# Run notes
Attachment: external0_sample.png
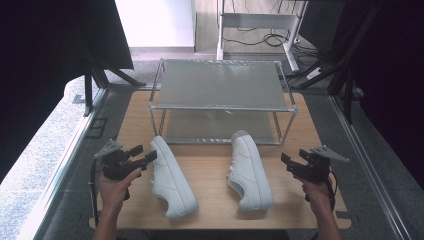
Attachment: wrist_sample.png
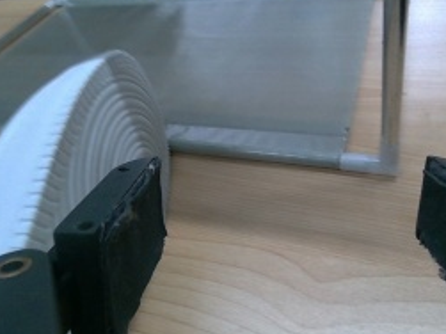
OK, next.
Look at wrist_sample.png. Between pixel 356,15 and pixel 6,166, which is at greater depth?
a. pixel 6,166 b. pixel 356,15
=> b. pixel 356,15
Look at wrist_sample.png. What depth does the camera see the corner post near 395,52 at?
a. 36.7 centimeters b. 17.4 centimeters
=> b. 17.4 centimeters
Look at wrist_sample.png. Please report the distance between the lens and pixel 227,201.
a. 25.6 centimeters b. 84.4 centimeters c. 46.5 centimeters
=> a. 25.6 centimeters
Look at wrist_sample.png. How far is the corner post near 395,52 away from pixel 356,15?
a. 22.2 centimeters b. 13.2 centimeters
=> a. 22.2 centimeters
